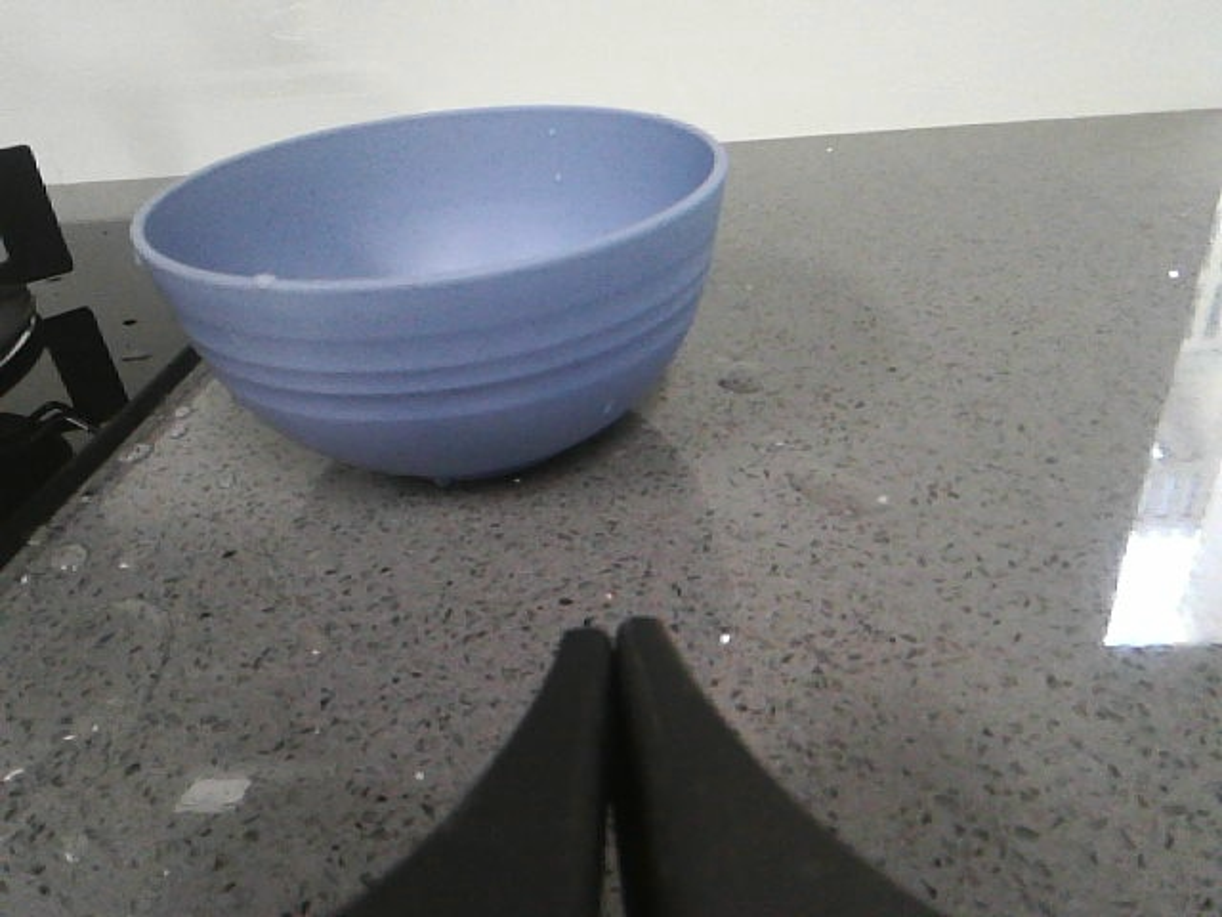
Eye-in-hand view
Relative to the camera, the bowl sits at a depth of 18.1 cm.
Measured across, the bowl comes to 11.7 cm.
